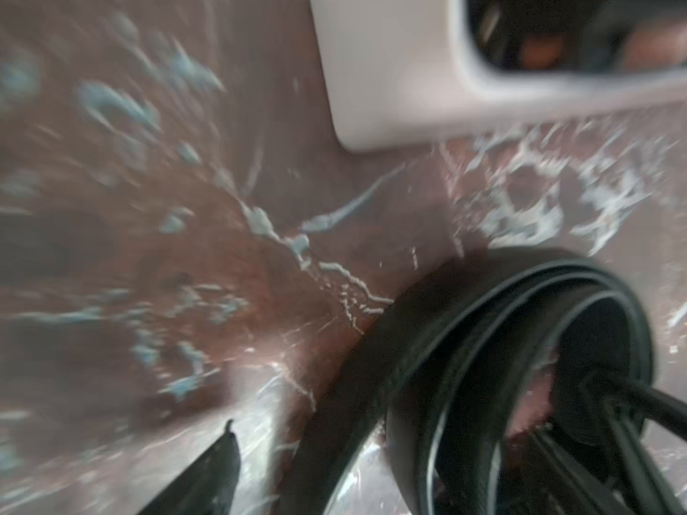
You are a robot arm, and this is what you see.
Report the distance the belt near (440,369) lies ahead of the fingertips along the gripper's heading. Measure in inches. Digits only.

0.8

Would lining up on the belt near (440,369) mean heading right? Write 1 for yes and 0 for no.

1

